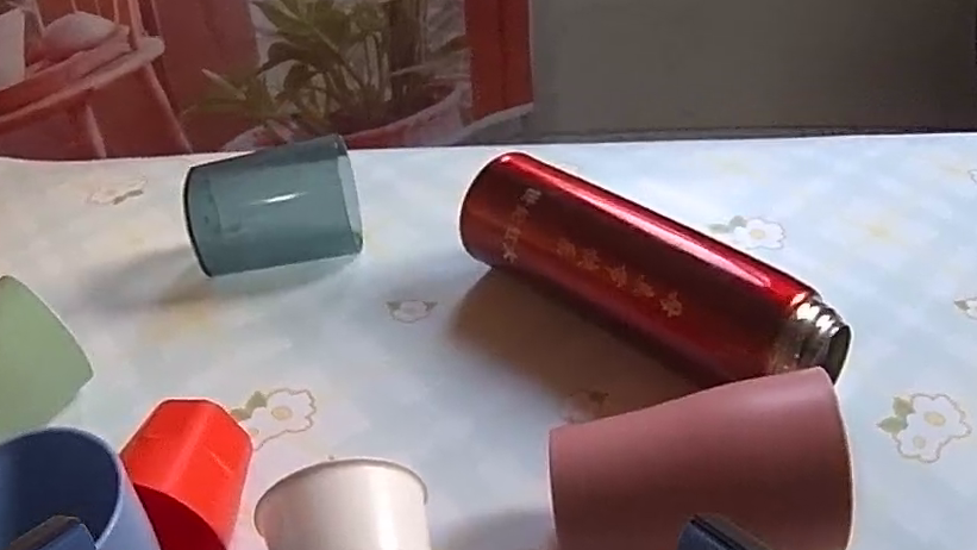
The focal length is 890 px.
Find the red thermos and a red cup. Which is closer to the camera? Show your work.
Red thermos: at (649, 281), depth ≈ 37.3 cm
Red cup: at (190, 489), depth ≈ 31.6 cm
Comparison: 31.6 < 37.3
Closer: red cup
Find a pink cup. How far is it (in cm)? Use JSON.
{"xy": [702, 472], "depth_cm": 27.9}
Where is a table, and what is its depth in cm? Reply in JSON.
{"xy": [964, 245], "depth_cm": 42.8}
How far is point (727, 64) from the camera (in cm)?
141.8
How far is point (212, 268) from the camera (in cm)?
49.4
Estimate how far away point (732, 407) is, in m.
0.286
